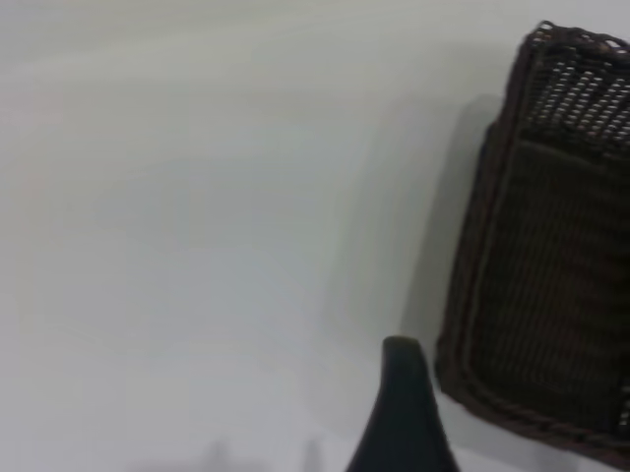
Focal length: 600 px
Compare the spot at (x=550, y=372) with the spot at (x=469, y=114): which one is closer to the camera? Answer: spot at (x=550, y=372)
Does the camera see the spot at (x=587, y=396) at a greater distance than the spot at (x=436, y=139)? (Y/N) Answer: N
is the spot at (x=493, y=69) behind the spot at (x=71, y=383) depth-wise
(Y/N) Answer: Y
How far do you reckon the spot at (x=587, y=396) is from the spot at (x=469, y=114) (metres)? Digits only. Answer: 0.261
